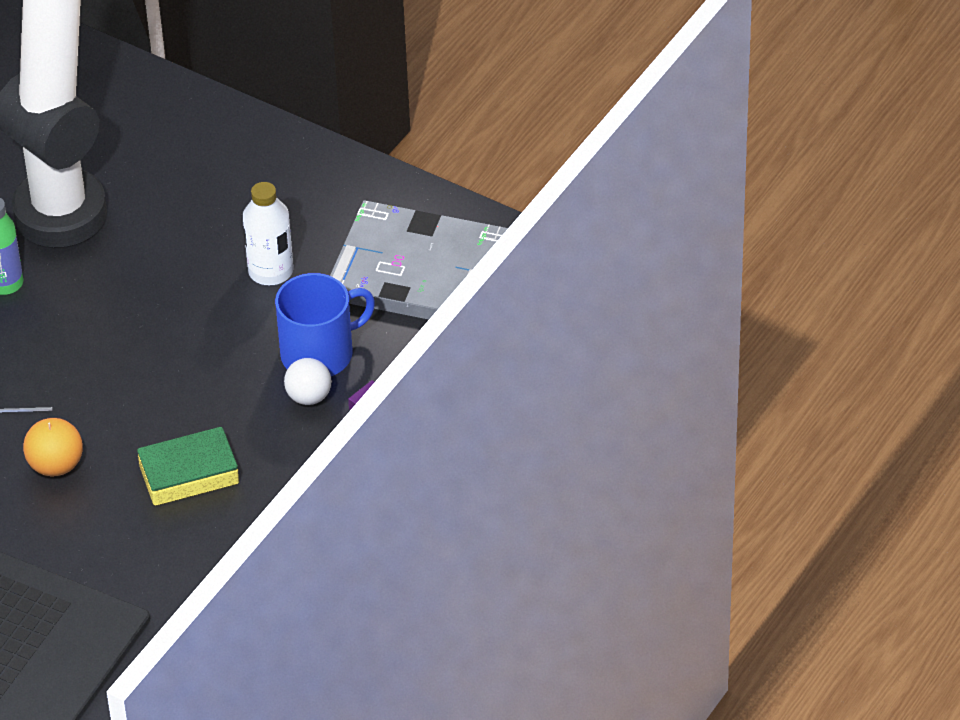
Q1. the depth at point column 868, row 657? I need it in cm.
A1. 541

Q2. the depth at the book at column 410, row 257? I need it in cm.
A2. 483

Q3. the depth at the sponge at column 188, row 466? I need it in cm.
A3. 459

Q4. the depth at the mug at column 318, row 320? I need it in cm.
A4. 477

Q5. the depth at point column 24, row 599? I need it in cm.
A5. 449

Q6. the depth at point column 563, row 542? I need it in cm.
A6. 459

